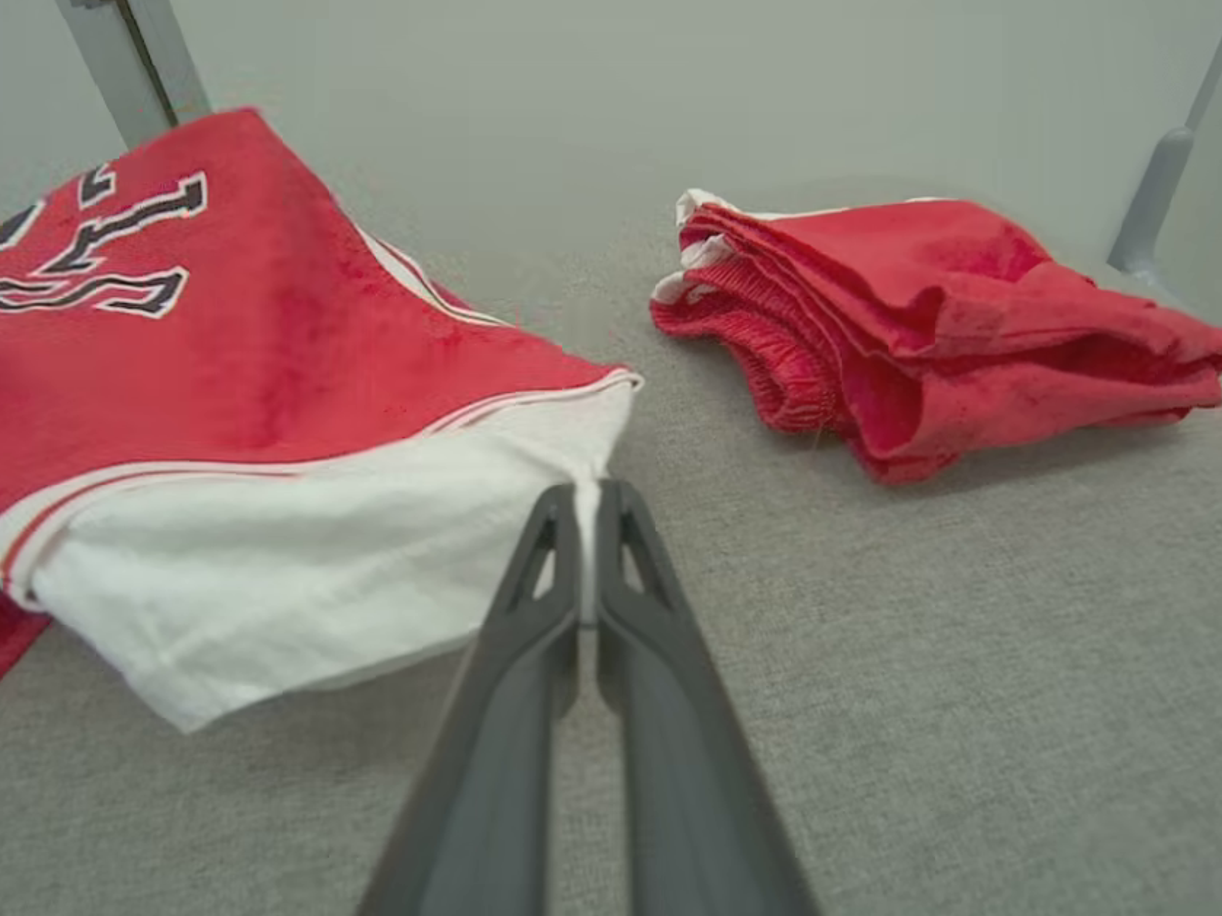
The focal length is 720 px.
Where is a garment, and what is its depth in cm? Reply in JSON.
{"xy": [921, 338], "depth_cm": 19.5}
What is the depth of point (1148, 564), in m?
0.204
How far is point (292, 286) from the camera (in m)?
0.214
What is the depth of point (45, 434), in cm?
17.4
